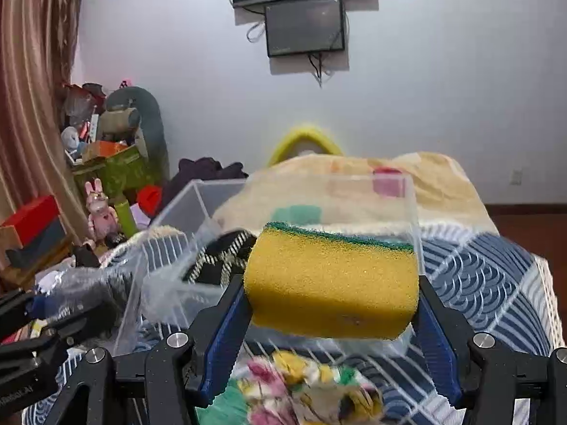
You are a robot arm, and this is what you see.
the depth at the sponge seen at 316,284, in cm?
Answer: 10.1 cm, roughly.
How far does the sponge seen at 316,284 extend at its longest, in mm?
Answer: Looks like 63 mm.
